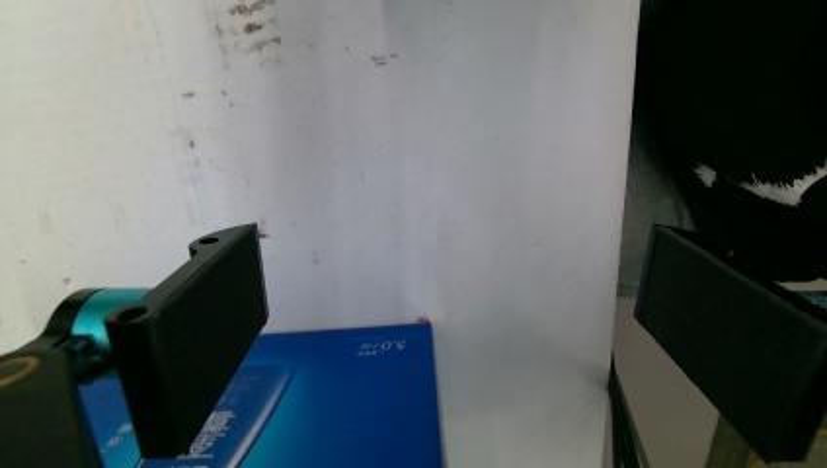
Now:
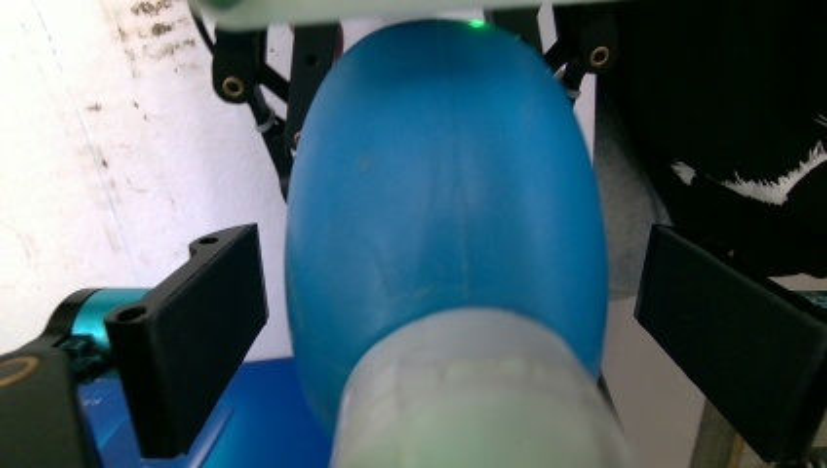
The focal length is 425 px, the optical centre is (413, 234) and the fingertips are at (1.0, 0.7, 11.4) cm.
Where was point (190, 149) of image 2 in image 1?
[267, 134]
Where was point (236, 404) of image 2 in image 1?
[295, 368]
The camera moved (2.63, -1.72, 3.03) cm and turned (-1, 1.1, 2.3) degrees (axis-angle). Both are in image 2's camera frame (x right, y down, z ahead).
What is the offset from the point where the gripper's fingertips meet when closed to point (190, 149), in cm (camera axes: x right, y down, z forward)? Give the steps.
In image 1: (267, 134)
Lens distortion: small
Corrected for the turn = (267, 134) rotated by (1, -1.1, -2.3) degrees = (253, 132)
Shift in x = 253 - 190 = 63 px
Pixels from centre = 253 - 413 = -160 px
Depth = (focal length * move right - pixels from centre * move ahead) / shift = (425 * 2.63 - (-160) * 3.03) / 63 = (1117.75 - (-484.8)) / 63 = 1602.55 / 63 = 25.4 cm
Right of the camera ≈ -13.5 cm
Down from the camera ≈ -5.1 cm
Offset = (right, down, depth) - fingertips = (-13.5, -5.1, 25.4) - (1.0, 0.7, 11.4) = (-14.5, -5.8, 14.0) cm
Between the fingers? no
